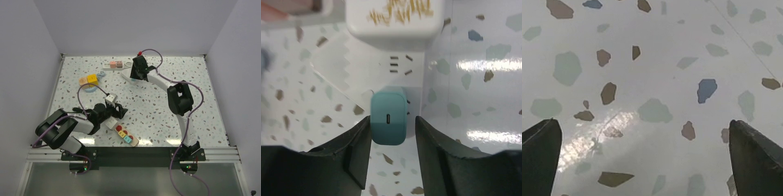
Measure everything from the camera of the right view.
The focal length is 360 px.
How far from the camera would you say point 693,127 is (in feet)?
0.70

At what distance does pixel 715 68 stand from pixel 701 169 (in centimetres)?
6.6

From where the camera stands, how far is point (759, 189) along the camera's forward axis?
109 millimetres

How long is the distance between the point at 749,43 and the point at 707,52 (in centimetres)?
3.4

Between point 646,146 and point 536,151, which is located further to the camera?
point 646,146

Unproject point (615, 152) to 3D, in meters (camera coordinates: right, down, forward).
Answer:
(-0.019, 0.029, 0.198)

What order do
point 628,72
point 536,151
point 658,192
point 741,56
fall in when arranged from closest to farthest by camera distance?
1. point 536,151
2. point 658,192
3. point 628,72
4. point 741,56

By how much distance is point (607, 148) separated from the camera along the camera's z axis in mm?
198

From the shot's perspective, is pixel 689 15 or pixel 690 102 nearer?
pixel 690 102

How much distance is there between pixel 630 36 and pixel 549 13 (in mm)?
51

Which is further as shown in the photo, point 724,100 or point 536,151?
point 724,100

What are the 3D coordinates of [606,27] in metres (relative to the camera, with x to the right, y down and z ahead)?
(-0.028, -0.044, 0.223)

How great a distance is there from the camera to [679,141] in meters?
0.21

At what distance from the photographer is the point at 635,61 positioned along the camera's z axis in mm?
220

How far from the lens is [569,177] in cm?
18.8

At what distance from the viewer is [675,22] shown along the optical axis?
0.779 feet

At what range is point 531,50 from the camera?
0.675 ft

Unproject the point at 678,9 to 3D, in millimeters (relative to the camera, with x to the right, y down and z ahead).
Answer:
(17, -60, 241)

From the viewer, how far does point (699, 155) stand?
209 mm

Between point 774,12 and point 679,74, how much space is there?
0.322ft

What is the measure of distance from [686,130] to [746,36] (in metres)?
0.09

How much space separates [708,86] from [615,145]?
0.07m

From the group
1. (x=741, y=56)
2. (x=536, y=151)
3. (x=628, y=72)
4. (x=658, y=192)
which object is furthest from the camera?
(x=741, y=56)
